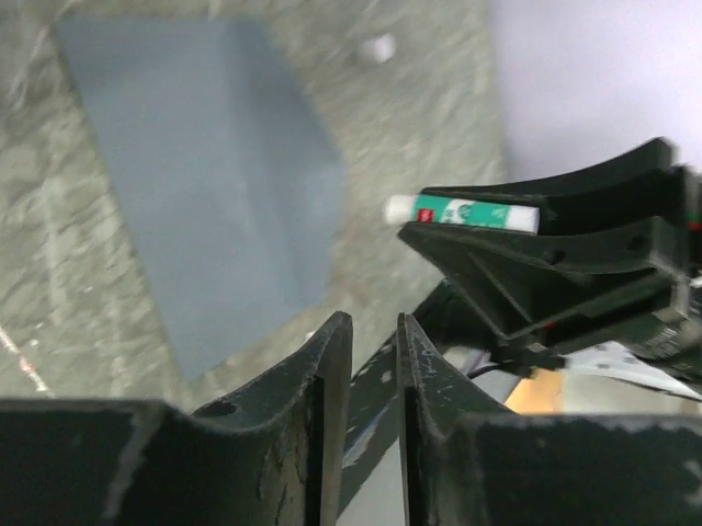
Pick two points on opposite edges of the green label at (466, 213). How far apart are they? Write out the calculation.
True span ≈ 4.5 cm
Opposite edges: (415, 207), (505, 218)
Apparent span = √((505 − 415)² + (218 − 207)²) = 91 px
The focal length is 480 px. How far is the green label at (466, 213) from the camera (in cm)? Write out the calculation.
Distance from the camera = focal length × true span ÷ apparent span = 480 × 4.5 ÷ 91 = 23.7 cm
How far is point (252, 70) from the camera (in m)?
0.331
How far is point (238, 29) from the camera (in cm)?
31.8
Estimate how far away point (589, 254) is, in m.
0.192
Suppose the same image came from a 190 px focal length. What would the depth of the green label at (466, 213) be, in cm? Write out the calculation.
Distance from the camera = focal length × true span ÷ apparent span = 190 × 4.5 ÷ 91 = 9.4 cm
